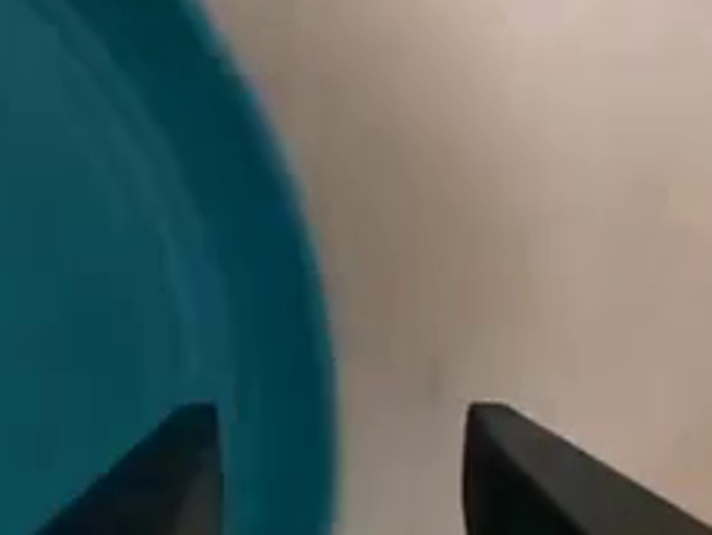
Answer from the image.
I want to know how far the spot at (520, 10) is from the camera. I'd say 14.7 cm.
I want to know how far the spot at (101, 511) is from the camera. I'd say 7.5 cm.
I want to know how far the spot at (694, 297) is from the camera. I'd say 15.8 cm.
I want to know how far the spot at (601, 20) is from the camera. I'd say 14.8 cm.
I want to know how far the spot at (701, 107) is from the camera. I'd say 15.1 cm.
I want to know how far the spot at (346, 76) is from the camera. I'd say 14.8 cm.
